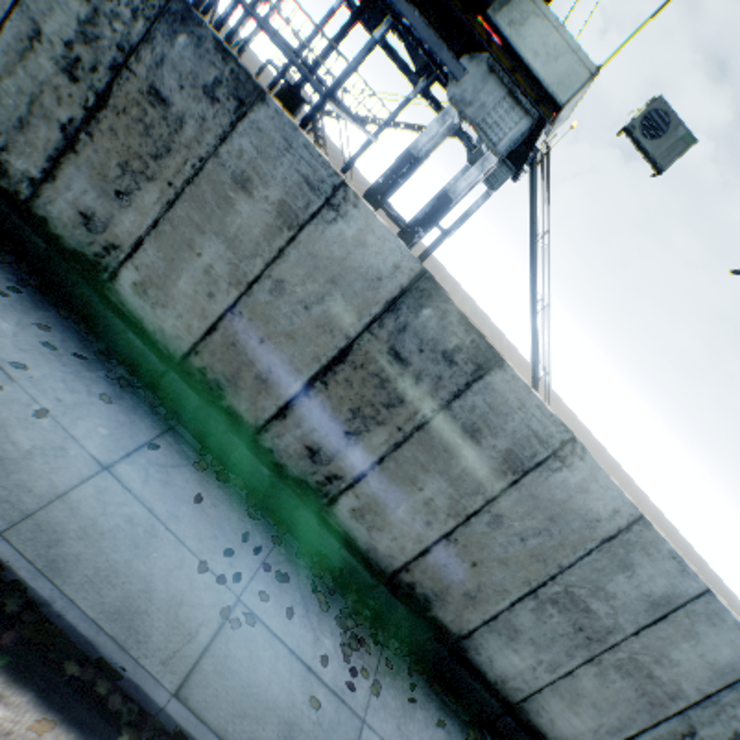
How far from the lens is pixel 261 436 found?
23.5 ft

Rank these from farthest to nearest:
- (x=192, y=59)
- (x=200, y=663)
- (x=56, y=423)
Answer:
(x=192, y=59), (x=56, y=423), (x=200, y=663)

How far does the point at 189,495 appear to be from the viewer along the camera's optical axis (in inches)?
256

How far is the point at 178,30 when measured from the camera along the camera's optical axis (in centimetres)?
634

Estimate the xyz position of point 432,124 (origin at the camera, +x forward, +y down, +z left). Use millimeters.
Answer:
(10741, -4239, -1124)

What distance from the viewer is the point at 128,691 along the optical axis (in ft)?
14.9

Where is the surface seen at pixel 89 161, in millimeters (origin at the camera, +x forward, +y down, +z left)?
(6822, -2250, 3072)

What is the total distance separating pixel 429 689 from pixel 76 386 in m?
5.55

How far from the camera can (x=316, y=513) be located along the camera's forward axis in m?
7.24

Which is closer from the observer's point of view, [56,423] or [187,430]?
[56,423]

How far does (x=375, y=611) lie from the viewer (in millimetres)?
7311

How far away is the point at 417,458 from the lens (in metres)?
6.84

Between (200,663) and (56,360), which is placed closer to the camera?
(200,663)

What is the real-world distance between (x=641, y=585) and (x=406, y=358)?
12.6ft

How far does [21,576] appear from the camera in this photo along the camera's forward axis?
448cm

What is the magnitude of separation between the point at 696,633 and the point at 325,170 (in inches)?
266

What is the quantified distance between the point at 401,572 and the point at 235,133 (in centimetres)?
537

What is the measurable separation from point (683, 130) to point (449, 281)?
35496 millimetres

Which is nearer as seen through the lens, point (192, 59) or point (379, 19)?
point (192, 59)

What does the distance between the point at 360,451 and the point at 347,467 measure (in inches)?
10.8

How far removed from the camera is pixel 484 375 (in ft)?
21.2

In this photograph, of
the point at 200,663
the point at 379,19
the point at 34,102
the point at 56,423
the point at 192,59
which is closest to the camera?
the point at 200,663

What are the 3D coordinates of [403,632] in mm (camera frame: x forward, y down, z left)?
(7345, 3408, -437)
